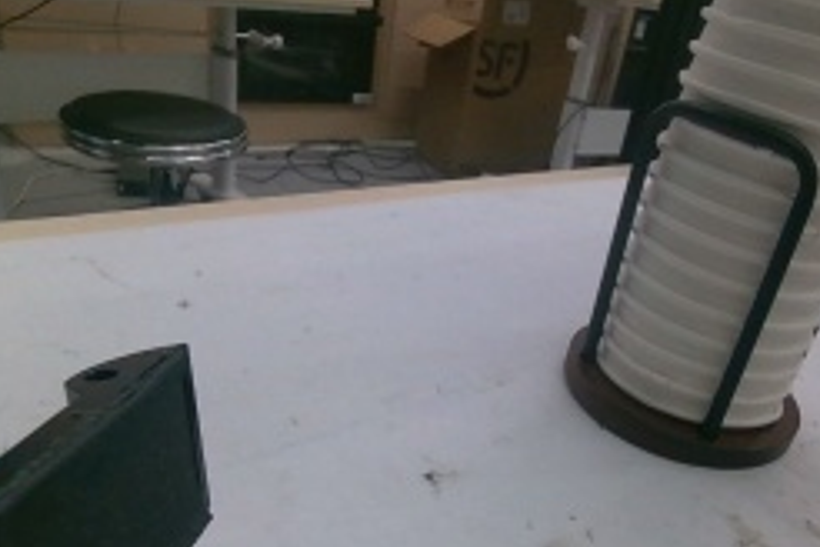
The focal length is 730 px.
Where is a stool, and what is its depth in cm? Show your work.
Position in the image: (161, 131)
Edges: (75, 146), (241, 146)
Apparent size = 241 - 75 = 166 px
Real size ≈ 27.5 cm
Distance = focal length × real size / apparent size = 730 × 27.5 / 166 = 120.9 cm
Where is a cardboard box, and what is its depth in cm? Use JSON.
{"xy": [495, 35], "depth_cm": 249.5}
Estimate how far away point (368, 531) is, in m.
0.23
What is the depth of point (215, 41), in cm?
183.6
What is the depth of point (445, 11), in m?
2.72
